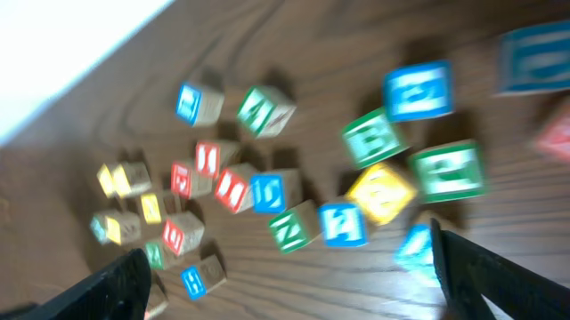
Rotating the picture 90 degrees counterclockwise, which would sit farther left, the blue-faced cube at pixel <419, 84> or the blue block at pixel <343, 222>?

the blue-faced cube

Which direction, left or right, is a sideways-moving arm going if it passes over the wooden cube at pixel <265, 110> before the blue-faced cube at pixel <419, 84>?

right

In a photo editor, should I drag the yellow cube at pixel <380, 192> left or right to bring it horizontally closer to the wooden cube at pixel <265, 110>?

left

